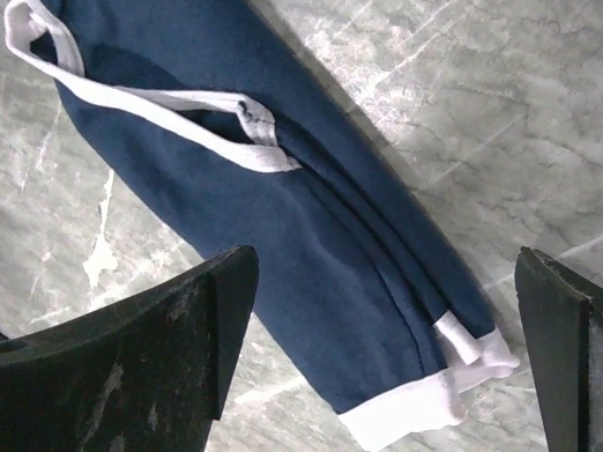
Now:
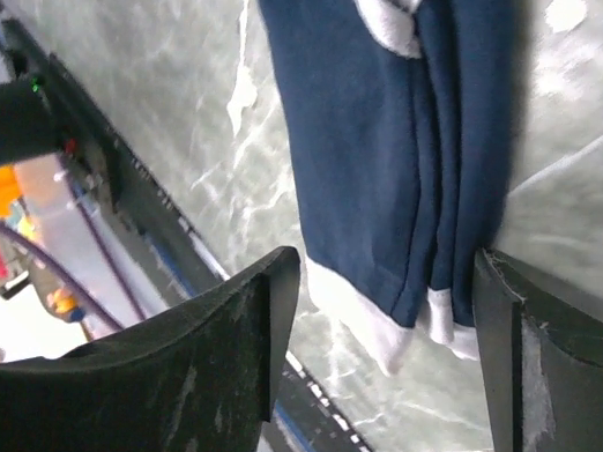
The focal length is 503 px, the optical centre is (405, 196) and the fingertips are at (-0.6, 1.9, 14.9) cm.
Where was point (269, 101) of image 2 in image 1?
[133, 268]
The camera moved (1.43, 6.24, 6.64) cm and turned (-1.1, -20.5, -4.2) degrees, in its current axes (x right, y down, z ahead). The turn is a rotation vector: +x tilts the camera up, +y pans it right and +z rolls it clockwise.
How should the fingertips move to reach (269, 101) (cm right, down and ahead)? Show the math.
Match in image 1: (133, 268)
Lens distortion: small
With the camera's turn undone = (133, 268) rotated by (1.1, 20.5, 4.2) degrees = (332, 239)
Shift in y = 239 - 101 = 138 px
Pixels from centre = 239 - 196 = 43 px
Depth = (focal length * move down - pixels from centre * move ahead) / shift = (503 * 6.24 - 43 * 6.64) / 138 = (3138.72 - 285.52) / 138 = 2853.2 / 138 = 20.7 cm
Right of the camera = (x - centre x) * depth / focal length = (269 - 405) * 20.7 / 503 = -5.6 cm
Down from the camera = (y - centre y) * depth / focal length = (101 - 196) * 20.7 / 503 = -3.9 cm
From the fingertips = (right, down, depth) - fingertips = (-5.6, -3.9, 20.7) - (-0.6, 1.9, 14.9) = (-5.0, -5.8, 5.8) cm
Between the fingers? no
